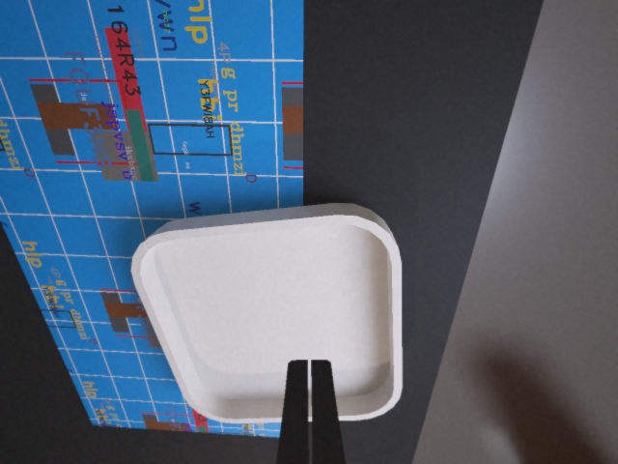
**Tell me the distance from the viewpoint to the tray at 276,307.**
It's roughly 0.280 metres from the lens.

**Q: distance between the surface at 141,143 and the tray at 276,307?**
0.169 metres

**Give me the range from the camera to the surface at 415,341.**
The depth is 0.293 metres.

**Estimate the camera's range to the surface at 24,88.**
The surface at 24,88 sits about 0.214 metres away.

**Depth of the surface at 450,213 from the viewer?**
Its depth is about 0.237 metres.

